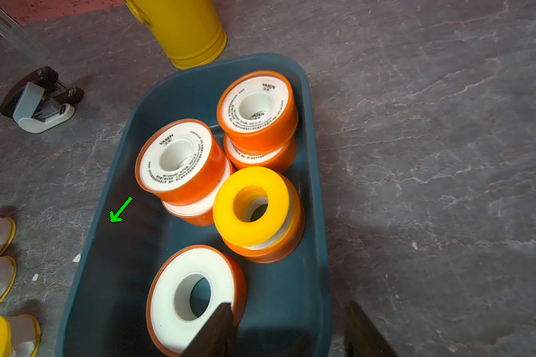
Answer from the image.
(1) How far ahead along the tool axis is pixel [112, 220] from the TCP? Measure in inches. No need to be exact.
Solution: Pixel [112, 220] is 3 inches ahead.
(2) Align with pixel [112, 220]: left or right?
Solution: Left, that's it.
